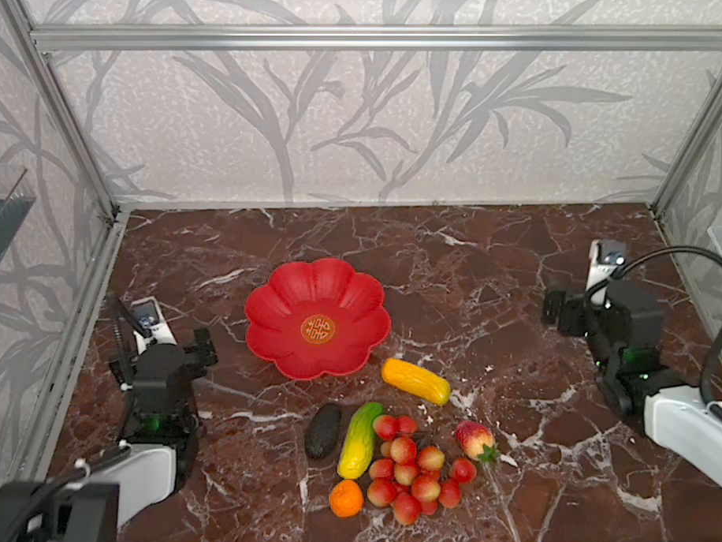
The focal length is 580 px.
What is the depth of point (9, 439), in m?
0.94
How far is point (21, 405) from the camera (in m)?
0.97
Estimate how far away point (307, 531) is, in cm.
83.1
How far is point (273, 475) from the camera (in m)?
0.88
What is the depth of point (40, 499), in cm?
48.4
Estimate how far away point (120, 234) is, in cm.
121.4
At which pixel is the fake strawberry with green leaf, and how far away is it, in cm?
(477, 441), 86.7 cm
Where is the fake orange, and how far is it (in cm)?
(345, 499), 81.6 cm
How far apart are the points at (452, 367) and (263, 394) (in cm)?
32.4
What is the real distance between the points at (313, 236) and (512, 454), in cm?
56.3
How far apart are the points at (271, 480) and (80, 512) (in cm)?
45.0
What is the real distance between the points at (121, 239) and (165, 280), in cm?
15.6
